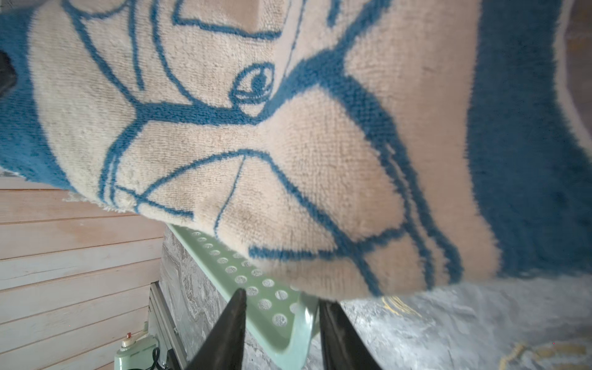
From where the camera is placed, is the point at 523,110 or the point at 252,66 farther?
the point at 252,66

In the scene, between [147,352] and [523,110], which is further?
[147,352]

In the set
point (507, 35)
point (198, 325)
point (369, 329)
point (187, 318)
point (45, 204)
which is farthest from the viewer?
point (45, 204)

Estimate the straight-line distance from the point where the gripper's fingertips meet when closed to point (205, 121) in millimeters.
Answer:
85

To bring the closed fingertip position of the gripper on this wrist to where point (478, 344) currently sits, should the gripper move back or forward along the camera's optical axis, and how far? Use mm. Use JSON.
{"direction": "forward", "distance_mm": 18}

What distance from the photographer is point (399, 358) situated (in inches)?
5.51

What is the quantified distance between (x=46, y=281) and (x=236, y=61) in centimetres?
68.4

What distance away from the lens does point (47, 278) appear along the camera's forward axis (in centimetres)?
46.5

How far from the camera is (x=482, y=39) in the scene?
0.06 metres

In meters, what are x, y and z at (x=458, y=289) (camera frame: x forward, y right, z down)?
(0.120, 0.102, 0.059)

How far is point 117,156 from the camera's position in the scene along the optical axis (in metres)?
0.10

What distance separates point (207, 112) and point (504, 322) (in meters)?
0.18

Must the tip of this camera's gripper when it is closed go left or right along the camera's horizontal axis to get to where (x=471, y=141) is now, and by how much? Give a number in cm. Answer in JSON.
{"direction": "right", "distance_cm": 6.1}

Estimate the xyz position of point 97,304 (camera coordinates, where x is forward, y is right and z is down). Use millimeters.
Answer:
(542, -484, 302)

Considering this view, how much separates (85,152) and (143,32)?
2.38 inches

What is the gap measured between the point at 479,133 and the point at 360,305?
14.1 centimetres

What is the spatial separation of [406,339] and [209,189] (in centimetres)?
15.5

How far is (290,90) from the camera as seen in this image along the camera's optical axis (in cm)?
8.3

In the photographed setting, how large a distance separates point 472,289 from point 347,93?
0.424 feet

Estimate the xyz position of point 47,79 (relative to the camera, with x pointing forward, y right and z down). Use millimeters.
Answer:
(95, -108, -44)

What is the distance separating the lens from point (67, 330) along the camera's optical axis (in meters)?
0.51

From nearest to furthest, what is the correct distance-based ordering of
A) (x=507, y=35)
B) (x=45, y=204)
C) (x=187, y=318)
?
(x=507, y=35) < (x=187, y=318) < (x=45, y=204)

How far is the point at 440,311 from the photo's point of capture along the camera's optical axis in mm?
125

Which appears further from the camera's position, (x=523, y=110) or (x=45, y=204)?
(x=45, y=204)

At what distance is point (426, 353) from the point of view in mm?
129

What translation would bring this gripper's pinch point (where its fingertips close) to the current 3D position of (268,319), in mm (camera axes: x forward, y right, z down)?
(20, -7, 21)

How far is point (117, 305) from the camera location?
1.889 ft
